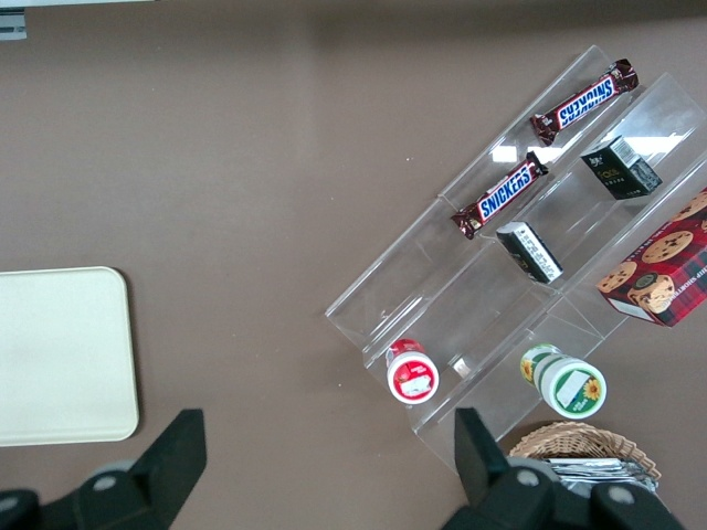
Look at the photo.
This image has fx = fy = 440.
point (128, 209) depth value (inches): 24.1
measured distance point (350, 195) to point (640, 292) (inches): 14.3
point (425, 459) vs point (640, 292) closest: point (640, 292)
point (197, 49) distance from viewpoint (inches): 23.5
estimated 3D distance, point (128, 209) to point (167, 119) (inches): 5.3
